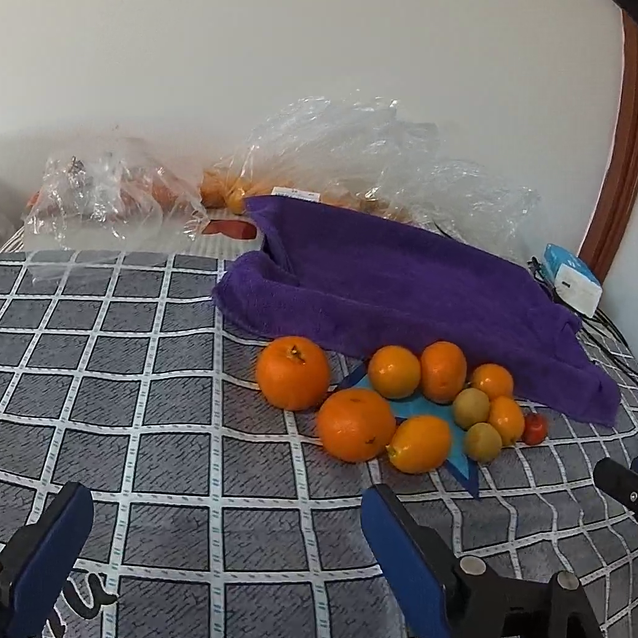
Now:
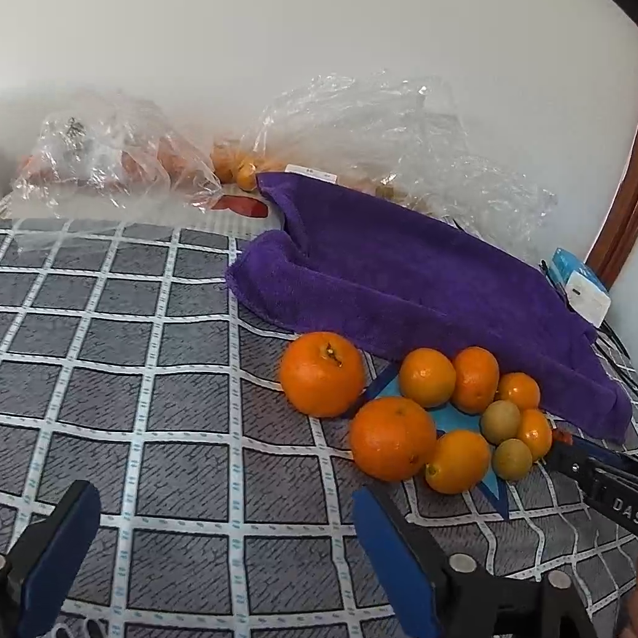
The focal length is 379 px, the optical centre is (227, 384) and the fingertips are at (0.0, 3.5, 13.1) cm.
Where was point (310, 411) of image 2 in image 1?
[283, 405]
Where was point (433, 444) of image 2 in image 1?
[392, 428]
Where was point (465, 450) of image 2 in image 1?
[426, 433]
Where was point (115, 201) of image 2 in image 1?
[116, 232]
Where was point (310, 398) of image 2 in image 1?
[280, 394]
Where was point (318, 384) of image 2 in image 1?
[286, 381]
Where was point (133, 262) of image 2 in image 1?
[132, 286]
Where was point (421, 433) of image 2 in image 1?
[378, 418]
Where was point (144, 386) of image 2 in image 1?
[141, 390]
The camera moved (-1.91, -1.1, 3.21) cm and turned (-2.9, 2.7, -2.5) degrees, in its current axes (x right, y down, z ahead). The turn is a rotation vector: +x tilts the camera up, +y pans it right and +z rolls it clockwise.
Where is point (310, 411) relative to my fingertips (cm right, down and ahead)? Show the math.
In image 1: (283, 405)
Lens distortion: small
Without the rotation = (283, 405) rotated by (2.9, -2.7, 2.5) degrees = (264, 388)
Shift in x = 264 - 310 = -46 px
Pixels from centre = 264 - 227 = 37 px
Depth = (focal length × move right - pixels from centre × move ahead) / shift = (379 × (-1.91) - 37 × 3.21) / (-46) = (-723.89 - 118.77) / (-46) = -842.66 / (-46) = 18.3 cm
Right of the camera = (x - centre x) × depth / focal length = (310 - 227) × 18.3 / 379 = 4.0 cm
Down from the camera = (y - centre y) × depth / focal length = (411 - 384) × 18.3 / 379 = 1.3 cm
Offset = (right, down, depth) - fingertips = (4.0, 1.3, 18.3) - (0.0, 3.5, 13.1) = (4.0, -2.2, 5.2) cm
Would closing now pinch that exact spot? no
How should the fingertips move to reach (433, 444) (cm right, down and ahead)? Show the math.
In image 1: (392, 428)
Lens distortion: too large to triangulate
Depth ≈ 15.2 cm
Right of the camera ≈ 9.3 cm
Down from the camera ≈ 2.7 cm
Offset = (right, down, depth) - fingertips = (9.3, 2.7, 15.2) - (0.0, 3.5, 13.1) = (9.3, -0.8, 2.1) cm
Would closing now pinch that exact spot? no
